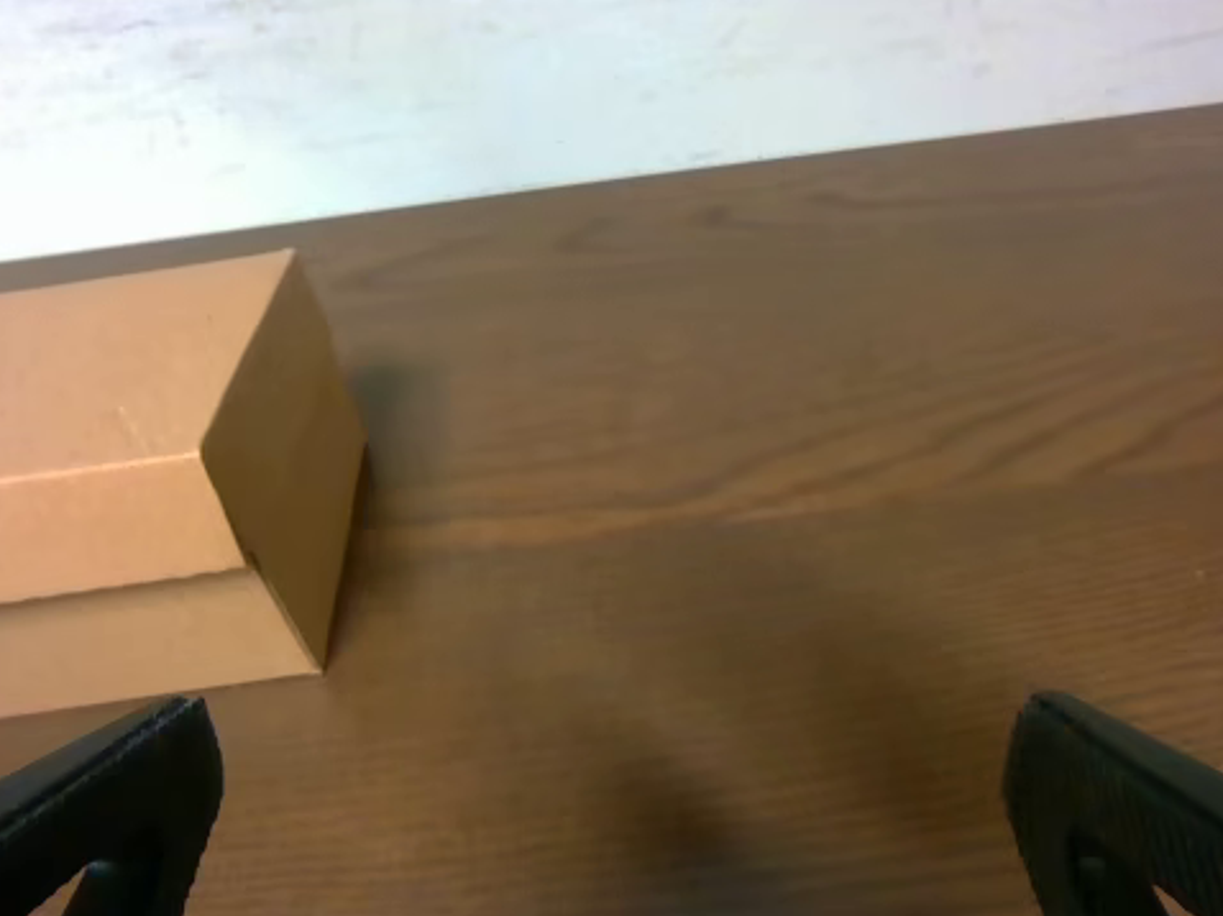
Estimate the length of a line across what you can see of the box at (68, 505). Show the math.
True size ≈ 15.7 cm
Edges: (39, 290), (95, 701)
Apparent size = √((95 - 39)² + (701 - 290)²) = 415 px
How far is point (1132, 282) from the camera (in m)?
0.431
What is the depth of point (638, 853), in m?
0.237
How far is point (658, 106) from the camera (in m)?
0.572
